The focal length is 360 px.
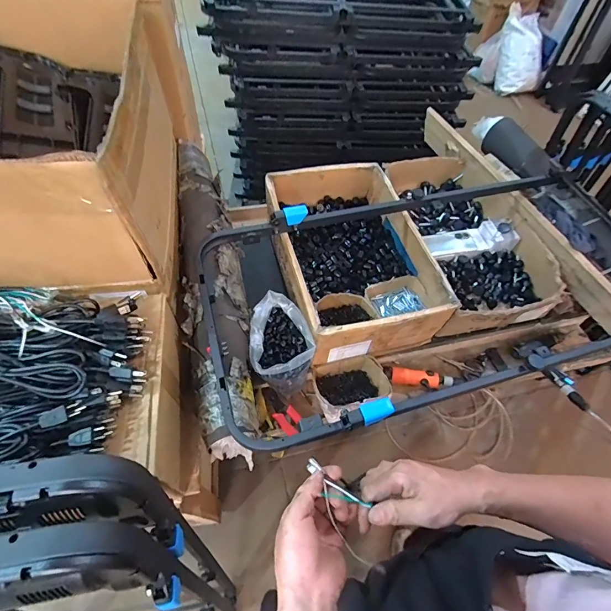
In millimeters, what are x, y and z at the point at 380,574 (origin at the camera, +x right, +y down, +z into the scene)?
(106, 381, 511)

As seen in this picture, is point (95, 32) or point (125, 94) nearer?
point (125, 94)

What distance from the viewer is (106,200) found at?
0.51 metres

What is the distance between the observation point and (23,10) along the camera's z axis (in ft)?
2.50

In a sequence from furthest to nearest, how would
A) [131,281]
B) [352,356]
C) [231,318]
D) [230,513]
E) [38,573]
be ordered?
[230,513] > [352,356] > [231,318] > [131,281] > [38,573]

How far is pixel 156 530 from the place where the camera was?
0.52 meters

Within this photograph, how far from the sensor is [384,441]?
1471 mm

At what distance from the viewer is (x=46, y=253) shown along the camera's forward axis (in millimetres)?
608

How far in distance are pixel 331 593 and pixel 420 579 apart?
0.10m

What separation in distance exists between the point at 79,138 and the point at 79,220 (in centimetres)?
27.7

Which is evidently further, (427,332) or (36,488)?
(427,332)

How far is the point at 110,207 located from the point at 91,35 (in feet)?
1.86

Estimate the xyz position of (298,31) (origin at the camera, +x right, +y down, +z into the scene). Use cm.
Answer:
(-2.9, -104.8, 137.9)

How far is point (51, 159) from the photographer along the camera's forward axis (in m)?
0.46

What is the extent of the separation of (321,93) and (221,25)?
46.1cm

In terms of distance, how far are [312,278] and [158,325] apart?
0.45 m

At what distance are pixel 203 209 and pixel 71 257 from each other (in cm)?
35.1

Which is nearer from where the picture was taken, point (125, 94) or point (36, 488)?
point (36, 488)

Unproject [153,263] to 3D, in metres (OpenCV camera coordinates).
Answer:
(-0.267, -0.074, 0.634)

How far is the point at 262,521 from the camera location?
51.33 inches

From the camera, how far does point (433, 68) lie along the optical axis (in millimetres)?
1887

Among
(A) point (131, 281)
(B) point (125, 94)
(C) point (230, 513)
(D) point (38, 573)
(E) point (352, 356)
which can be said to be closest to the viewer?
(D) point (38, 573)

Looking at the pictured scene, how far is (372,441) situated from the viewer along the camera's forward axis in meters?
1.47
